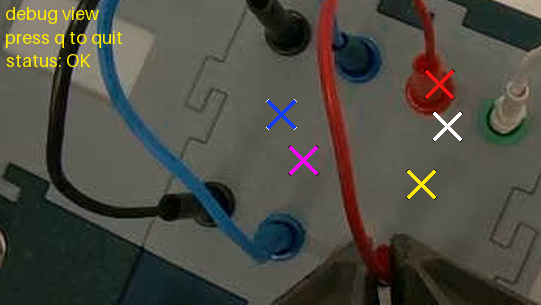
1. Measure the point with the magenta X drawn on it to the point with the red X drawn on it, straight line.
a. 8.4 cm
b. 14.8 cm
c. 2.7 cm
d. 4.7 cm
d. 4.7 cm
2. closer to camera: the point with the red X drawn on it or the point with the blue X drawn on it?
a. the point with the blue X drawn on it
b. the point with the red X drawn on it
b. the point with the red X drawn on it
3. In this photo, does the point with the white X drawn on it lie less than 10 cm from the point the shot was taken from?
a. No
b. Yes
a. No
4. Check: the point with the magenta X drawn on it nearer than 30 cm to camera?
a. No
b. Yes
b. Yes
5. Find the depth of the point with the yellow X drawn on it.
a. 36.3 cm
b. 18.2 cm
b. 18.2 cm
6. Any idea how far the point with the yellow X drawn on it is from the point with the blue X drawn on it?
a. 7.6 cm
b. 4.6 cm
b. 4.6 cm
